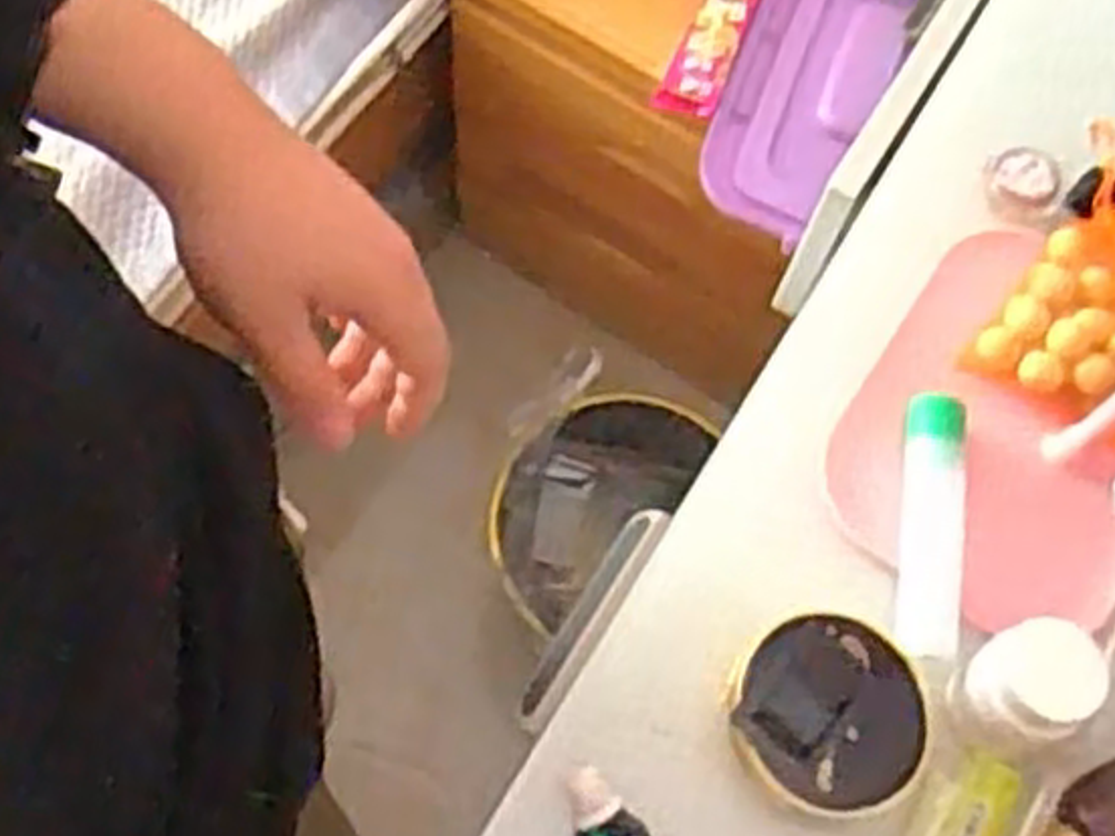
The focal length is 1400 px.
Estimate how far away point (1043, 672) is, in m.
0.499
